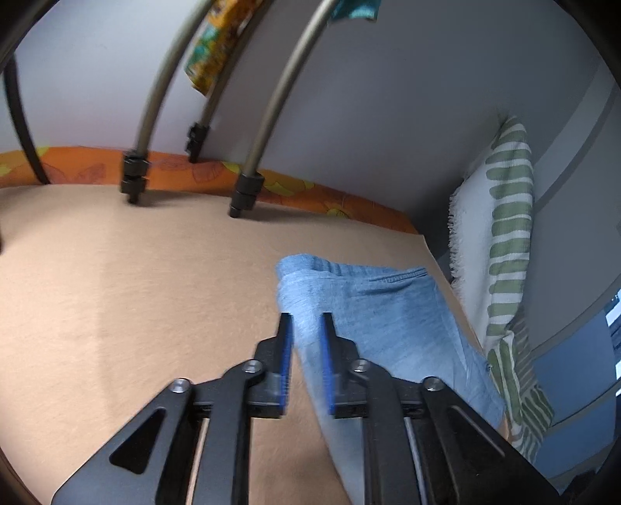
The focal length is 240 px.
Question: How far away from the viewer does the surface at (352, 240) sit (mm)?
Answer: about 318 mm

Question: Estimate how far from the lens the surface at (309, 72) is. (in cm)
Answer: about 21.7 cm

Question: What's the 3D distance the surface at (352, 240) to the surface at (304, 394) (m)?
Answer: about 0.215 m

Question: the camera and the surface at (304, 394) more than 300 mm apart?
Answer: no

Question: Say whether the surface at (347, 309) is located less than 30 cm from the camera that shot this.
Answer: yes

